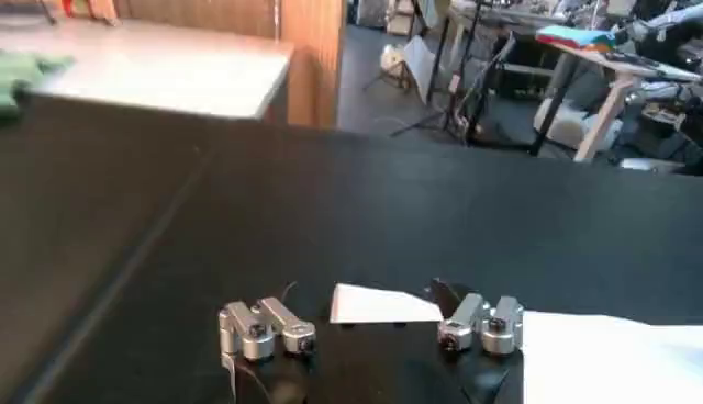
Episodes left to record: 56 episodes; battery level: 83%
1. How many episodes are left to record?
There are 56 episodes left to record.
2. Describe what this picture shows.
A two-fingered gripper is over a dark surface with white, paper-like pieces near it, and a cluttered room with tables and equipment is in the background.
3. Find the depth of the spot at 573,365.
Roughly 27.6 cm.
4. what is distance of the spot at 248,152 to the camera
The depth is 50.1 cm.
5. What distance separates the spot located at 379,305 from the camera?
Around 30.1 cm.
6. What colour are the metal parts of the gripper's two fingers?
Silver
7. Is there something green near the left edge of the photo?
Yes, there is
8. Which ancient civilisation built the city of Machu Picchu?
The Inca
9. Please tell me whether the spot at 493,298 or the spot at 671,40 is farther from the camera.
Looks like the spot at 671,40.
